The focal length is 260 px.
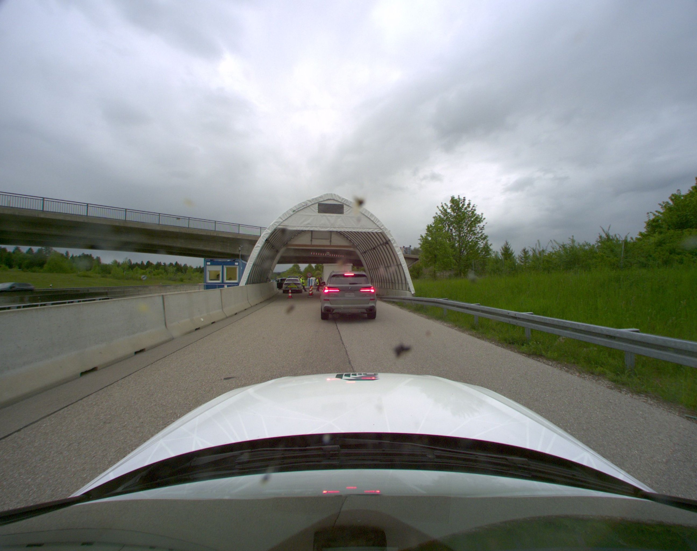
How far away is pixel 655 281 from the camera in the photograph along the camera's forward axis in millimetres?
6759

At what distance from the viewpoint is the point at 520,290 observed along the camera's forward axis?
10201 mm

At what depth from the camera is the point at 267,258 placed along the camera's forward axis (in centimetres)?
2132

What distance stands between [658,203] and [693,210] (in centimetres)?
164

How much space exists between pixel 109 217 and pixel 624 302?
34.1 m

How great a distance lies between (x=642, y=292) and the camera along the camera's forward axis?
19.3ft

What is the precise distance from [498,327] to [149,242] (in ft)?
105

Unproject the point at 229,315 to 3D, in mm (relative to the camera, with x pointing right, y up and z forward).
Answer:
(-4969, -1649, 10482)

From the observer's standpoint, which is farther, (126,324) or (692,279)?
(692,279)

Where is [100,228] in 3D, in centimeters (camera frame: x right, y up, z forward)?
(-2362, 423, 2436)

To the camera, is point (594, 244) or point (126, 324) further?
point (594, 244)

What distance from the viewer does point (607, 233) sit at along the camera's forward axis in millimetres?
15053

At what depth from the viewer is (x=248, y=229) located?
30786mm

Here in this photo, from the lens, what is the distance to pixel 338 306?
28.1ft

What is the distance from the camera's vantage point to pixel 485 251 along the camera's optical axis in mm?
30966

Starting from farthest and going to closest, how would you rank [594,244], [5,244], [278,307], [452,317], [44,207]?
[5,244], [44,207], [594,244], [278,307], [452,317]

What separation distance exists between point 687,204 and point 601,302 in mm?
12818

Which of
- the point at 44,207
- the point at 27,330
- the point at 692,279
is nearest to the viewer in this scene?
the point at 27,330

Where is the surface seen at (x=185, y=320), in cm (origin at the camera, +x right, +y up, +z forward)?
(-484, -132, 751)

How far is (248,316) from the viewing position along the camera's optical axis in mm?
10284

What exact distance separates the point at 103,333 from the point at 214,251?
94.1 feet

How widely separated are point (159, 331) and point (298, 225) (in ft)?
34.5

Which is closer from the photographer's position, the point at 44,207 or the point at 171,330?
the point at 171,330
